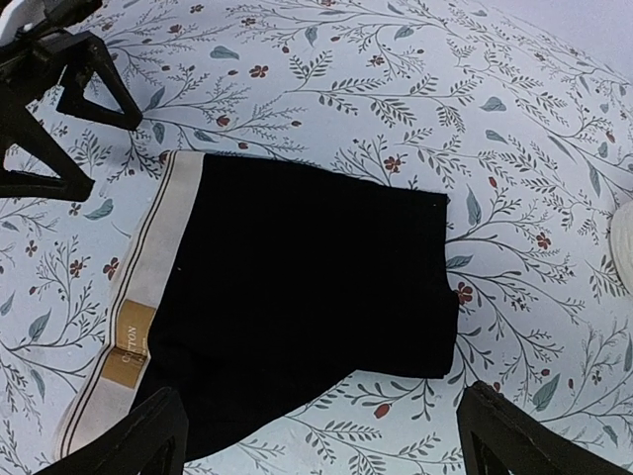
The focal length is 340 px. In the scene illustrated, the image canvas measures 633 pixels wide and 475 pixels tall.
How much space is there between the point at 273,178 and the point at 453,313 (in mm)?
152

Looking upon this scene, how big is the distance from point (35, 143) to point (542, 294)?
13.27 inches

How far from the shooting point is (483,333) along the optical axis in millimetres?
205

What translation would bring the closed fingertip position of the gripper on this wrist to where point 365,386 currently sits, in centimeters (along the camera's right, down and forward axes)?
(2.8, 4.1, 9.9)

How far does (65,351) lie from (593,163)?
49.7 centimetres

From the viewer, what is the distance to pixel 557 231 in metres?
0.233

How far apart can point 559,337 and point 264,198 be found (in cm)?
24.5

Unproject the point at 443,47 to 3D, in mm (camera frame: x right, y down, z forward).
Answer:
(129, -193, 293)

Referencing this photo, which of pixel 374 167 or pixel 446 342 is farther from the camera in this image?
pixel 374 167

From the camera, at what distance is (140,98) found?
0.258 meters

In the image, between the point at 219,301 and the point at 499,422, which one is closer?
the point at 499,422

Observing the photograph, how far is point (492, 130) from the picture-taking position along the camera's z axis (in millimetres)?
261

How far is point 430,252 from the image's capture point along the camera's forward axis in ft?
0.721

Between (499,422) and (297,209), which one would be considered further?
(297,209)

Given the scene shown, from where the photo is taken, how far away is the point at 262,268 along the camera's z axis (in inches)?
8.12

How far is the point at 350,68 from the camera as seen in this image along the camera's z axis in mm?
274

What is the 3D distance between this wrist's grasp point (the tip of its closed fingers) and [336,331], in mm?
100

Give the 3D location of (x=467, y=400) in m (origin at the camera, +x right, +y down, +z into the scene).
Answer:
(0.048, 0.053, 0.092)

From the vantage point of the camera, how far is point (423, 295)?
20.4cm

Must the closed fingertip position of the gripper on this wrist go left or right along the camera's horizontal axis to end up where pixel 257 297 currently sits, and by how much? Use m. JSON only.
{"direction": "left", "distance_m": 0.037}

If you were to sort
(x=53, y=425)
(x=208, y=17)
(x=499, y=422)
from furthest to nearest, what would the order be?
(x=208, y=17), (x=53, y=425), (x=499, y=422)

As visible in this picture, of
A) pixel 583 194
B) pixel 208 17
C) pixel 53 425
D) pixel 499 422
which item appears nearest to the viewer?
pixel 499 422

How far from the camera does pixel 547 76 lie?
29.5cm

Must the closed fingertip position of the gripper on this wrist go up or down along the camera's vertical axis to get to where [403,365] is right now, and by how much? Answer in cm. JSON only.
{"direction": "down", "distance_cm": 2.7}

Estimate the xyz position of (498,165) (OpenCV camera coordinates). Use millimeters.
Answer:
(150, -58, 249)

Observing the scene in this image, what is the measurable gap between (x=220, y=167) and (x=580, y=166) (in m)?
0.329

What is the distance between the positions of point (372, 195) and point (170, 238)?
0.464ft
